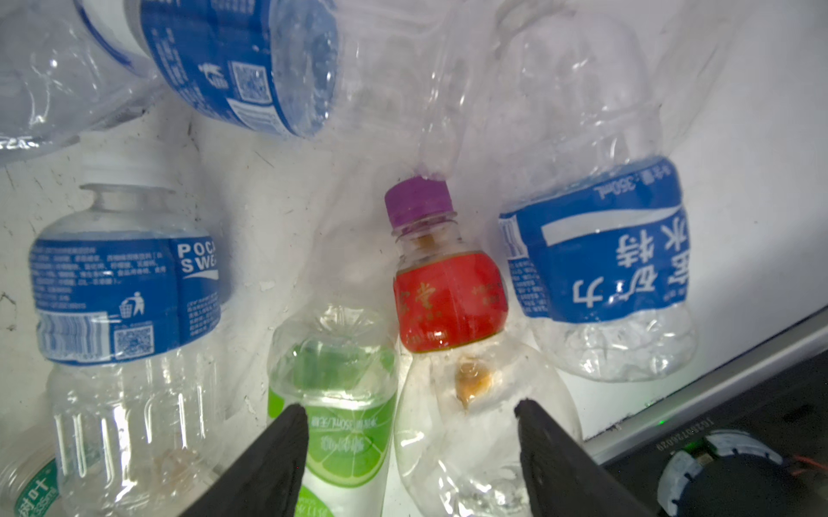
[request] Is the gap between the fingertips and the green-labelled bottle near (345, 430) smaller than 9.1 centimeters?
(1) No (2) Yes
[reply] (2)
